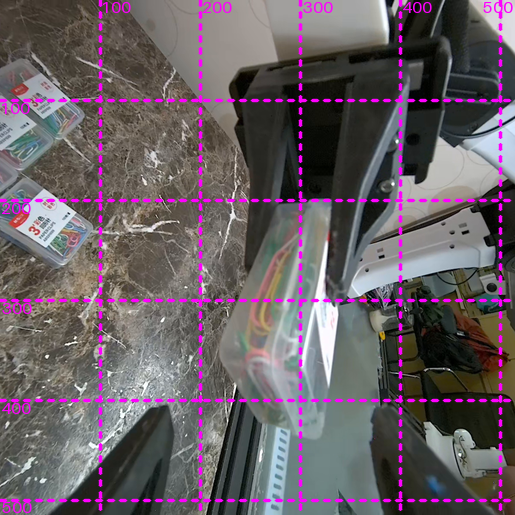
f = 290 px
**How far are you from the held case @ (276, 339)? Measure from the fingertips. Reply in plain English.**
Approximately 35 millimeters.

